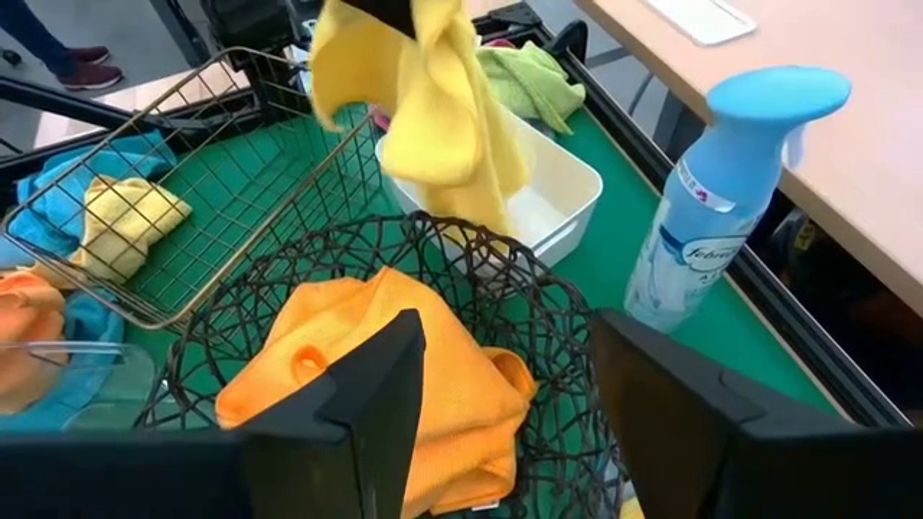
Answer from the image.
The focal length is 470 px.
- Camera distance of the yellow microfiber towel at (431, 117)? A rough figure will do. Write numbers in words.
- twenty-seven centimetres
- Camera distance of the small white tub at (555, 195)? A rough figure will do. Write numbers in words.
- forty-eight centimetres
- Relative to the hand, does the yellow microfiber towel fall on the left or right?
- left
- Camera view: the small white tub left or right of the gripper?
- right
